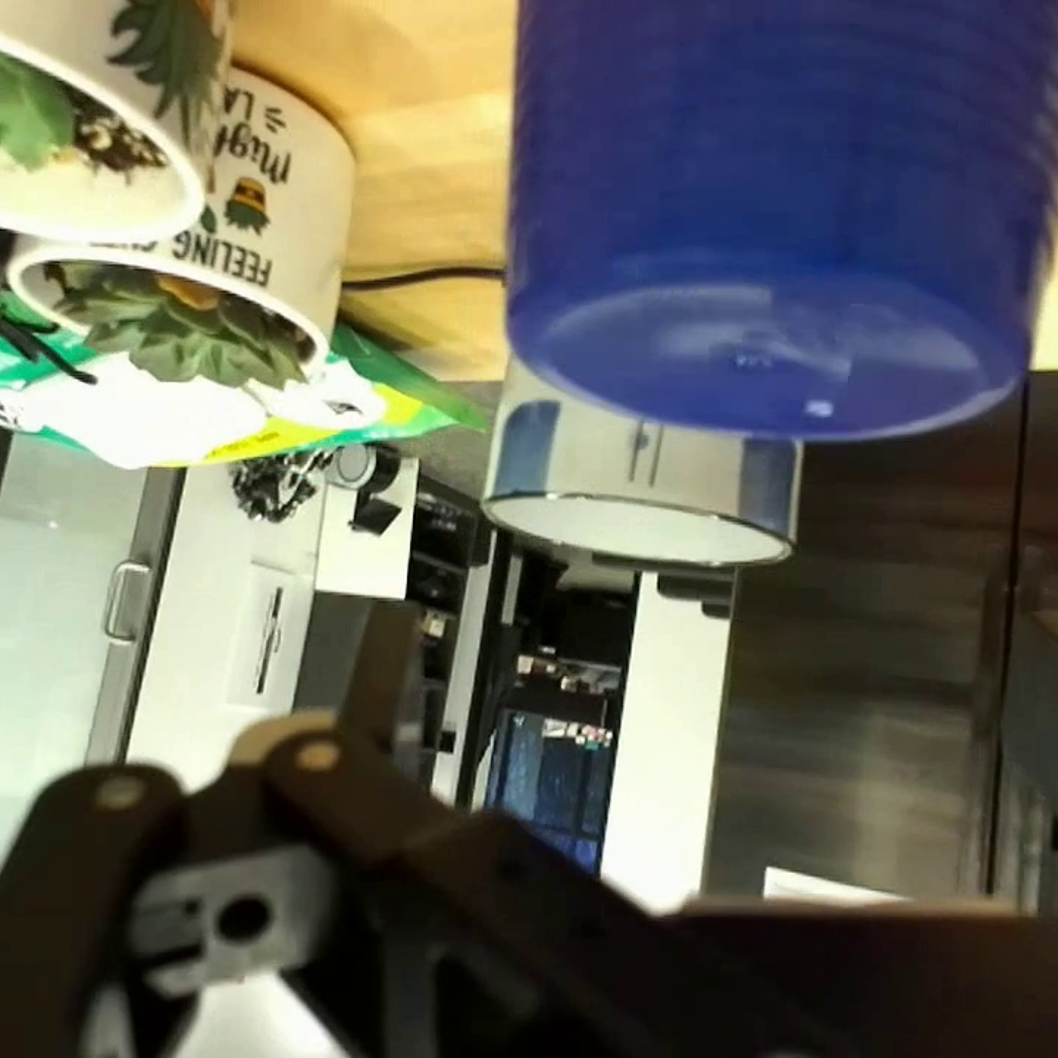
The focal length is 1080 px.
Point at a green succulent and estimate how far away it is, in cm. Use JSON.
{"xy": [188, 332], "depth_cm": 26.5}
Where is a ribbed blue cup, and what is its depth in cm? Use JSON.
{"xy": [789, 156], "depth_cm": 10.5}
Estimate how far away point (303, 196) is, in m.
0.263
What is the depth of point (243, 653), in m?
4.843
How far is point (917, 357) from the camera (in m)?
0.117
